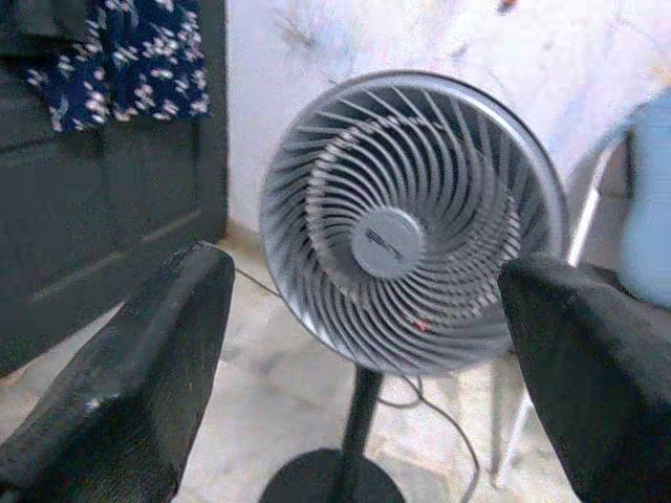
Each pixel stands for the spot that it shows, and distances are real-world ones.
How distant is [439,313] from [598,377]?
28.6 cm

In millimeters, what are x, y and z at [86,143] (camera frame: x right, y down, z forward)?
(-548, -235, 924)

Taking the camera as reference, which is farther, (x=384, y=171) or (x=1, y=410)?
(x=1, y=410)

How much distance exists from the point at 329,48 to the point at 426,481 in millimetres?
1034

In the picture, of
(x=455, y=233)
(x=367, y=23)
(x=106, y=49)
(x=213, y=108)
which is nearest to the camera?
(x=455, y=233)

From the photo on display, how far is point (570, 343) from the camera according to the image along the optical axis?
2.87 inches

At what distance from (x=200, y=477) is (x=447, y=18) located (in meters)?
1.10

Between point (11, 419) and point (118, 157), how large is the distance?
598mm

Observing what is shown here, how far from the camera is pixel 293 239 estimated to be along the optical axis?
39.6 centimetres

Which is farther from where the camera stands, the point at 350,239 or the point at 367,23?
the point at 367,23

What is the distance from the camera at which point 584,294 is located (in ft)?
0.24

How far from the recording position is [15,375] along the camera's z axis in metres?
0.92

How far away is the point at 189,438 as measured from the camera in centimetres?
7.7

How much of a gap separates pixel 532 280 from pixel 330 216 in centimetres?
28.8

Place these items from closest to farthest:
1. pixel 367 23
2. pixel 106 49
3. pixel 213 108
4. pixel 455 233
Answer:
pixel 455 233, pixel 106 49, pixel 367 23, pixel 213 108

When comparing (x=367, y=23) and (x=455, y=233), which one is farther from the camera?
(x=367, y=23)

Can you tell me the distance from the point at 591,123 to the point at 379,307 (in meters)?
0.82

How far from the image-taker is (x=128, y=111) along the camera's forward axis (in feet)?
3.04

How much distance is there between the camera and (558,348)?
77 mm

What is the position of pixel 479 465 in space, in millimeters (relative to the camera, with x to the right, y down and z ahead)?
(305, 455, 876)

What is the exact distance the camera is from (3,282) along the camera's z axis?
33.52 inches

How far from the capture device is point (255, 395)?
37.81 inches

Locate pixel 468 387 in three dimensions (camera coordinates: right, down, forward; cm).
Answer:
(33.4, 34.5, 104.4)
